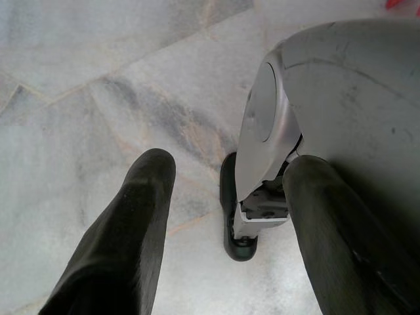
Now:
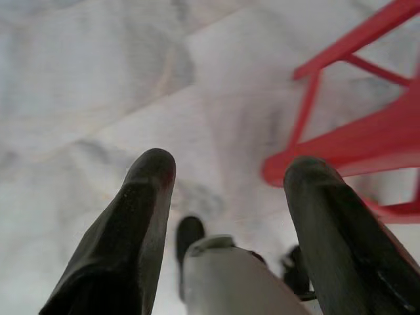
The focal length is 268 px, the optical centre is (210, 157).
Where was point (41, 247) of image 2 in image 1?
[56, 206]
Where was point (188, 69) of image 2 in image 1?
out of view
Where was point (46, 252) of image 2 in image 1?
[62, 213]
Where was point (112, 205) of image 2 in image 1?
on the gripper
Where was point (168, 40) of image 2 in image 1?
out of view
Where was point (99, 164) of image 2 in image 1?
[126, 108]
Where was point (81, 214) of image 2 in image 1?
[103, 169]
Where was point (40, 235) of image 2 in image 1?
[54, 192]
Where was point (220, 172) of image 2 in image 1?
hidden
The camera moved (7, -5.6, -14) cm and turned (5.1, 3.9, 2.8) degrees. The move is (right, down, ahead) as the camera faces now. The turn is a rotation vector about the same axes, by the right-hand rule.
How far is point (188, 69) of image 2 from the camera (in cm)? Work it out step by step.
In image 1: out of view, so can't triangulate
Depth ≈ 69.1 cm
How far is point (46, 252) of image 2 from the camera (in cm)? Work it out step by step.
In image 1: (62, 213)
Lens distortion: small
Without the rotation = (62, 213) rotated by (-5.1, -3.9, -2.8) degrees = (37, 250)
Shift in x = 37 − 46 = -9 px, too small to triangulate
Depth ≈ 61.6 cm
